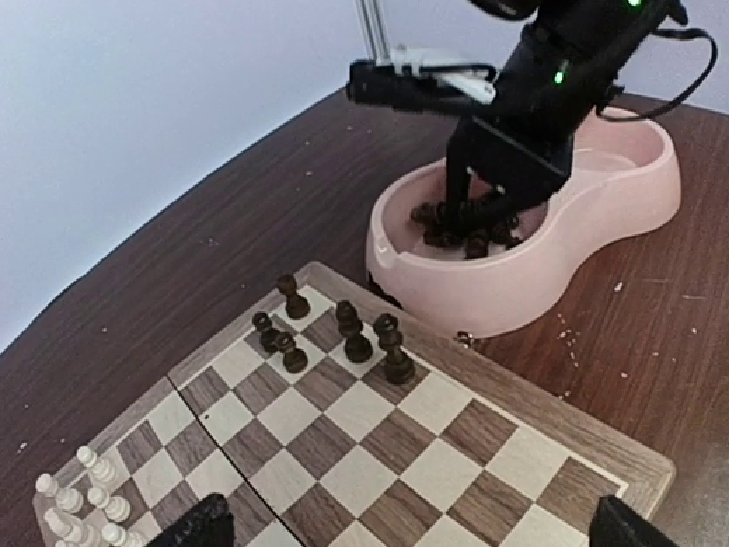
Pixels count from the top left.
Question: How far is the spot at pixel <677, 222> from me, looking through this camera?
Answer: 33.3 cm

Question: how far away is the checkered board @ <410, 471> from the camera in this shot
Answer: 22.1 cm

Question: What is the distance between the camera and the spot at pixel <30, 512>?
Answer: 27.4 cm

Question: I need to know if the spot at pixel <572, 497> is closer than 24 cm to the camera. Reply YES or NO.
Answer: YES

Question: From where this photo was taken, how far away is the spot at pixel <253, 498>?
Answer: 22.8 cm

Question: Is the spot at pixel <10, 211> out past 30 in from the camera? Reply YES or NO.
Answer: NO

